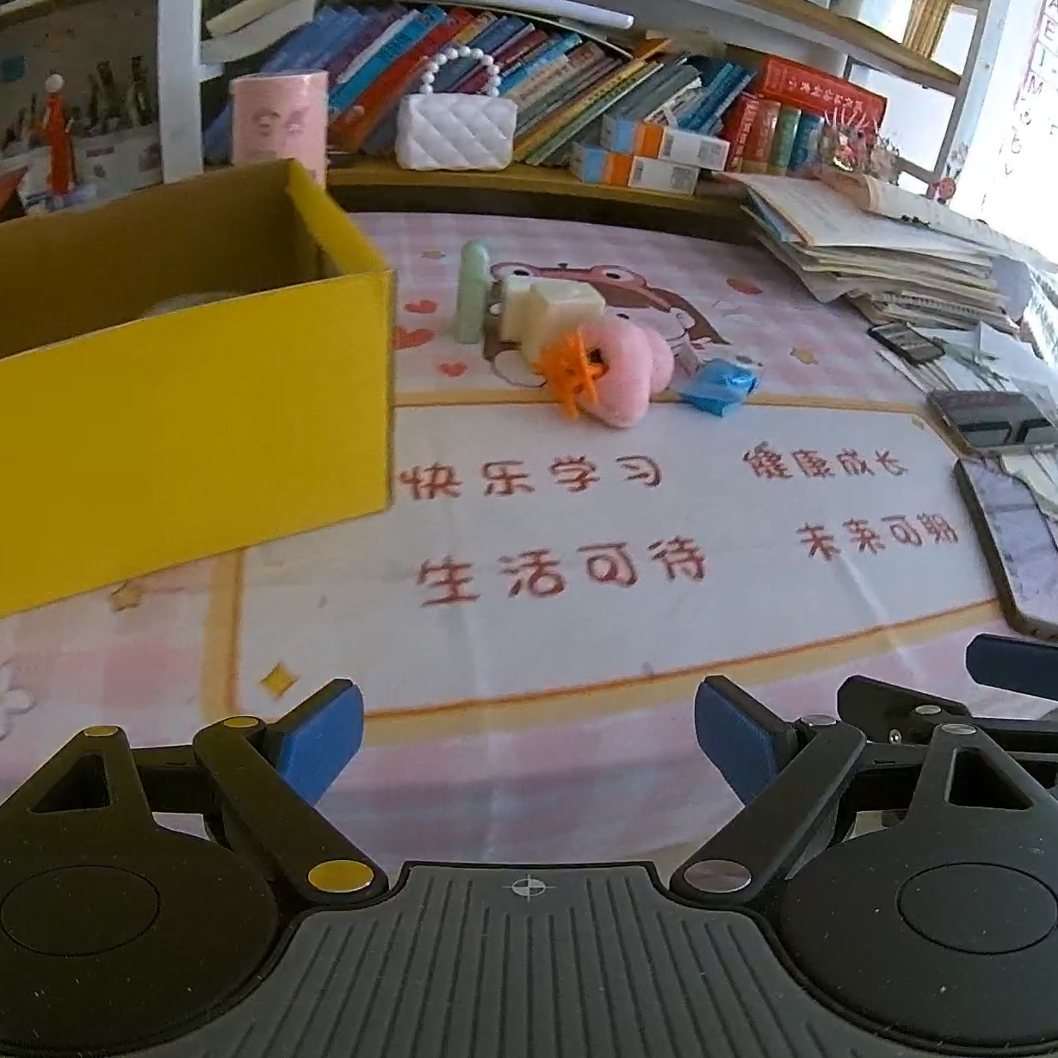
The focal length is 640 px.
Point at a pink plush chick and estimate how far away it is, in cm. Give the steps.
Location: (637, 356)
Edge pixels: (625, 427), (627, 320)
Span in pixels = √((627 − 625)² + (427 − 320)²) = 107 px
Actual span ≈ 6.2 cm
Distance = focal length × actual span ÷ span in pixels = 640 × 6.2 ÷ 107 = 37.1 cm
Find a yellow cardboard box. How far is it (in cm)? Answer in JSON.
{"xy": [39, 442], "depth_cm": 17.6}
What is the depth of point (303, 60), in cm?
52.6
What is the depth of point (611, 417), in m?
0.357
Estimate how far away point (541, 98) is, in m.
0.610
